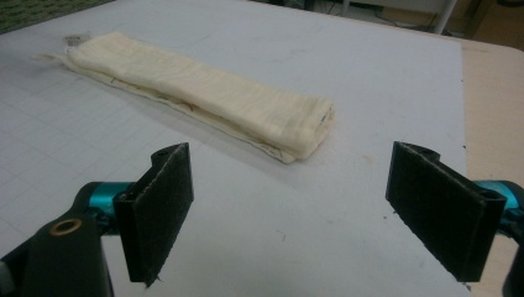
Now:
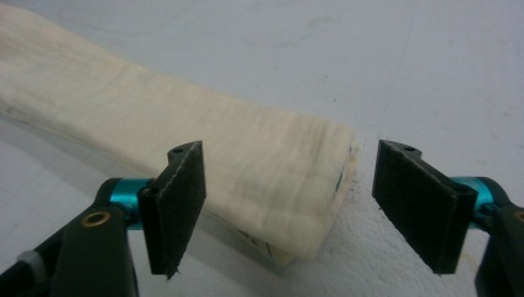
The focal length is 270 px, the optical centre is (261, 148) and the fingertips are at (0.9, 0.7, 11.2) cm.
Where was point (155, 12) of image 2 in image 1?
[187, 37]
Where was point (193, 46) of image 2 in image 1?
[215, 57]
